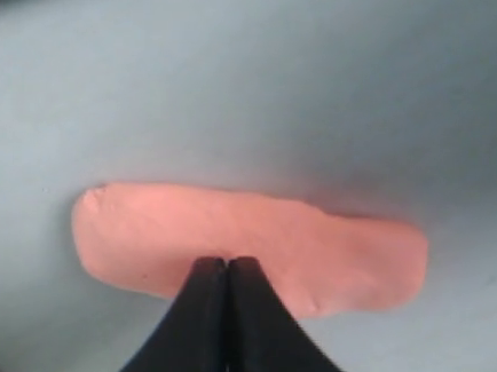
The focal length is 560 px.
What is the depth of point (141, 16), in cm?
12.4
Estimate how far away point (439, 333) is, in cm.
13.9
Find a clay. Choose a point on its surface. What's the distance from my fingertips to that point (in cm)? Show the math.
Where the fingertips would meet: pixel (228, 300), depth ≈ 12.0 cm
Clay: pixel (140, 234), depth ≈ 13.3 cm
Ahead = object depth − fingertip depth = 13.3 − 12.0 = 1.3 cm
Right of the fingertips ≈ -2.1 cm
Down from the fingertips ≈ -1.2 cm
Distance = √(ahead² + right² + down²) = √(1.3² + (-2.1)² + (-1.2)²) = 2.7 cm
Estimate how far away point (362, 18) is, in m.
0.114
